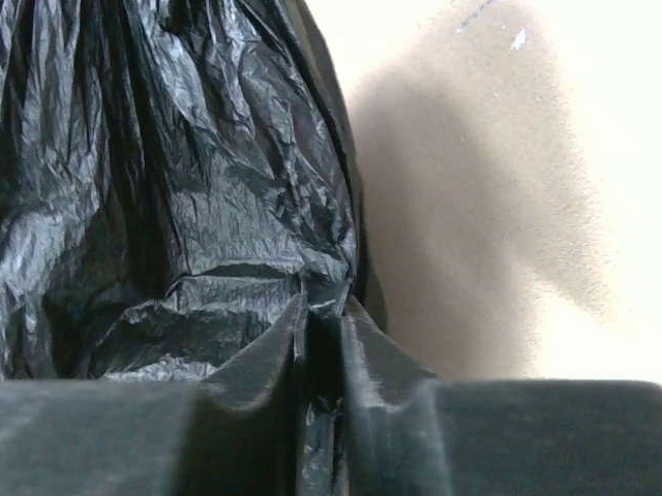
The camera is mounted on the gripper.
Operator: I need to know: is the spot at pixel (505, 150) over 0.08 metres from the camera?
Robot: yep
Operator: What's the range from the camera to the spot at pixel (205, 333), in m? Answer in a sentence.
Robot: From where the picture was taken, the spot at pixel (205, 333) is about 0.152 metres away.
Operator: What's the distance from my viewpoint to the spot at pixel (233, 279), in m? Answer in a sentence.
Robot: The camera sees the spot at pixel (233, 279) at a depth of 0.158 metres.
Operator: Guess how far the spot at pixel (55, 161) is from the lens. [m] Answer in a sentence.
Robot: In camera coordinates, the spot at pixel (55, 161) has a depth of 0.156 metres.
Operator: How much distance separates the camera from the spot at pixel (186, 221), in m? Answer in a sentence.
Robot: The estimated depth of the spot at pixel (186, 221) from the camera is 0.164 metres.
